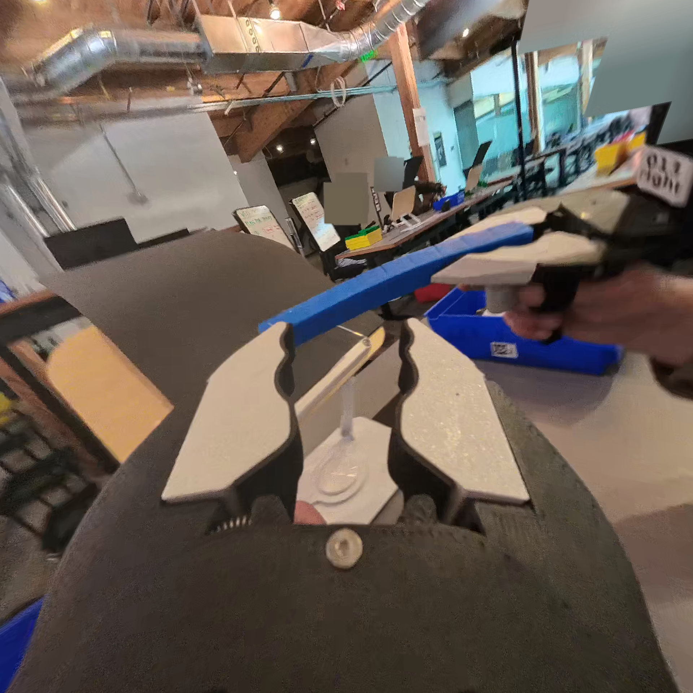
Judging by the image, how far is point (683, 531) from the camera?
253 mm

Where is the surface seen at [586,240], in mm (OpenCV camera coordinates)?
(160, -71, 194)

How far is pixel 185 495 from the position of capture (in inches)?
2.38

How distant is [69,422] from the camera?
55.45 inches

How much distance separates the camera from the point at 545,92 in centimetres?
486.6

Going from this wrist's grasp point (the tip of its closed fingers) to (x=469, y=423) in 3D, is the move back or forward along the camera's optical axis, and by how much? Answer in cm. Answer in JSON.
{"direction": "back", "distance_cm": 6.6}

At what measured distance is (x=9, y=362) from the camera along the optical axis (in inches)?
48.19

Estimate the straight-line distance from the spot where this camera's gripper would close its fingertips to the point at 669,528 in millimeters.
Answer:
352

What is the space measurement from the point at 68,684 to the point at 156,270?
1.613ft

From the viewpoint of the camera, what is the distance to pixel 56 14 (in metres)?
2.582

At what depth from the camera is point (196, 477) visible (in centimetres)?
6.4

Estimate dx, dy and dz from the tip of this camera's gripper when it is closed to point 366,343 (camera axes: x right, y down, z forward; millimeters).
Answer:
(26, 6, 247)

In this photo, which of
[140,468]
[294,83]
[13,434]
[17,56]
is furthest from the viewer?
[294,83]

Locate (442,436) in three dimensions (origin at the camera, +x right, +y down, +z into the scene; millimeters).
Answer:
(24, 23, 73)

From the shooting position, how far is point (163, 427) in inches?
2.96

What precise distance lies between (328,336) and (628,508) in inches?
14.15

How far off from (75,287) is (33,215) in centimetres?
404.2

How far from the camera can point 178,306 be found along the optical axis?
0.365m

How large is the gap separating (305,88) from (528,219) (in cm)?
623.0

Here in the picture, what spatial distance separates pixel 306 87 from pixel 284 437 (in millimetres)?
6360

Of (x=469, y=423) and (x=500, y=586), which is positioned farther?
(x=469, y=423)

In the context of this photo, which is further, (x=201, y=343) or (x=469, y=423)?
(x=201, y=343)

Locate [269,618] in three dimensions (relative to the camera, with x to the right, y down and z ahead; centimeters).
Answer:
(-1.1, 3.9, 4.2)

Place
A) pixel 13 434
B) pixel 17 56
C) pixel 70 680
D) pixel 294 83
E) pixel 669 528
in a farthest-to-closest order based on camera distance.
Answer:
pixel 294 83 → pixel 17 56 → pixel 13 434 → pixel 669 528 → pixel 70 680

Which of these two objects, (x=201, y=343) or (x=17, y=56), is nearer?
(x=201, y=343)

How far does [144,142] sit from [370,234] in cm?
331.3

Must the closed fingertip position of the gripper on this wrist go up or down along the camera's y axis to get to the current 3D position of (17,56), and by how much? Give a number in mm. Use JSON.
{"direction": "up", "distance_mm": 2471}
